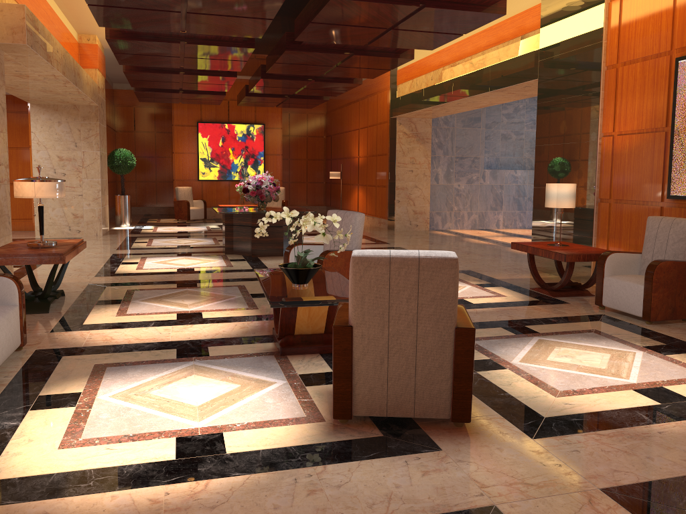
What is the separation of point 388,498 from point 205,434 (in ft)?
3.57

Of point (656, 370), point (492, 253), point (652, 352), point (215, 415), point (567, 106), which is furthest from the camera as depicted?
point (492, 253)

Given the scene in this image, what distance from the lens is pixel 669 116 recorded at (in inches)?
248

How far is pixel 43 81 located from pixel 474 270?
7.11 meters

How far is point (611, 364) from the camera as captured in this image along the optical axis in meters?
4.29

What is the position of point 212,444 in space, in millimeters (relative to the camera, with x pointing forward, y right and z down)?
(2964, -654, 1054)

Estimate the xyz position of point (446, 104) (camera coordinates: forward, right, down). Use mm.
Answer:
(11505, 2006, -2507)

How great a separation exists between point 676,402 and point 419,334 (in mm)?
1769

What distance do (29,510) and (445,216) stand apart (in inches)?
520

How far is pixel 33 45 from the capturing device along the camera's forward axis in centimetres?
680

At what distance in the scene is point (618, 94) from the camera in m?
7.01

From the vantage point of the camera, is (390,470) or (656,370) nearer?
(390,470)

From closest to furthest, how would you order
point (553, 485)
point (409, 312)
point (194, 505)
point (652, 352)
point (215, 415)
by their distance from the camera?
point (194, 505), point (553, 485), point (409, 312), point (215, 415), point (652, 352)

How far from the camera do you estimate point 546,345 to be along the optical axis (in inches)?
188

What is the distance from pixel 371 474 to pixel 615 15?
255 inches

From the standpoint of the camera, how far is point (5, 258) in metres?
5.33

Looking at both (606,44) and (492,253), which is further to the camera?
(492,253)

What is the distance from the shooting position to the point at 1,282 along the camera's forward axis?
14.3ft

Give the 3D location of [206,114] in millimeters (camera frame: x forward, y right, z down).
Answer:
(17529, -4046, -3503)

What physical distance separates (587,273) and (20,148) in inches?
475

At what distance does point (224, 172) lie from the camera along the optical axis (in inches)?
700

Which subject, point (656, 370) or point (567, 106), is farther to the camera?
point (567, 106)

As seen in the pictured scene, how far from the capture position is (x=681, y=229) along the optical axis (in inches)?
221
